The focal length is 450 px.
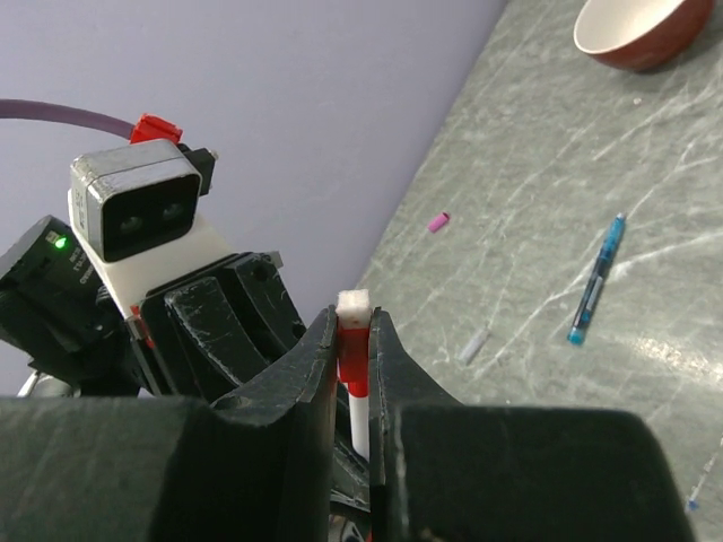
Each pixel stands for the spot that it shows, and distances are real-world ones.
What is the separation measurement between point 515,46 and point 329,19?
27.2 cm

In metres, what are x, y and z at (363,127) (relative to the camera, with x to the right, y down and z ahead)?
(-0.011, -0.220, 0.688)

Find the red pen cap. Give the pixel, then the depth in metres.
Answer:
[354, 352], 0.143 metres

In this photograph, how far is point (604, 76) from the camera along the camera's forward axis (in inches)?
18.58

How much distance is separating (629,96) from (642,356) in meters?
0.266

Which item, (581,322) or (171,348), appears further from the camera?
(581,322)

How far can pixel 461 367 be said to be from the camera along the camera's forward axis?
45.7 cm

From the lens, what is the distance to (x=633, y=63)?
40.9cm

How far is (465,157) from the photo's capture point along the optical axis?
24.30 inches

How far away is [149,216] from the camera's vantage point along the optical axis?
0.178 m

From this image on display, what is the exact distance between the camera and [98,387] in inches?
10.25

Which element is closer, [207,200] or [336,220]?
[207,200]

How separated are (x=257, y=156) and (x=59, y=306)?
45.3cm

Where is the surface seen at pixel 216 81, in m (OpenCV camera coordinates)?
(-0.206, -0.250, 0.590)

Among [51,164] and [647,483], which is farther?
[51,164]

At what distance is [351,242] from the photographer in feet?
2.368

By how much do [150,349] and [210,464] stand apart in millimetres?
165

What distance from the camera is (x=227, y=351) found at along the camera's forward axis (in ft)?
0.596
